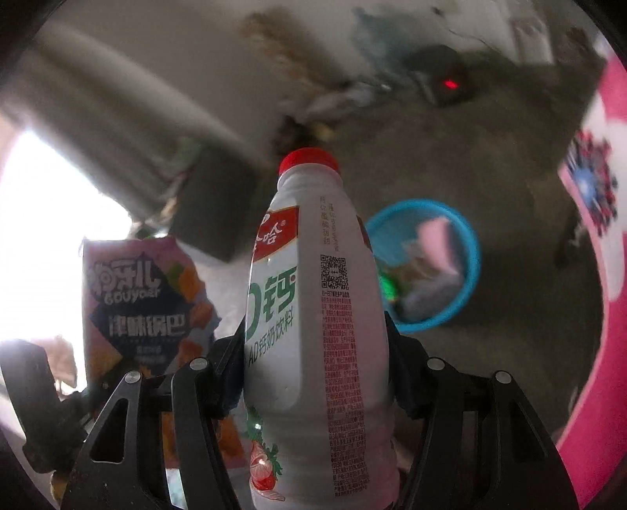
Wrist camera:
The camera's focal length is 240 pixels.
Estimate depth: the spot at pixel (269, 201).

It's roughly 1.260 metres from the lens.

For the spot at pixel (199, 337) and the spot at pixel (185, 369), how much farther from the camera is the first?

Something like 0.140 metres.

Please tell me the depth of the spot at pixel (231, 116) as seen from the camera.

The spot at pixel (231, 116) sits about 1.152 metres away.

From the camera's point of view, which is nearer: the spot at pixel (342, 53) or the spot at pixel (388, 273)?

The spot at pixel (388, 273) sits closer.

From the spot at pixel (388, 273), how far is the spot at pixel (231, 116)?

Roughly 1.255 metres.

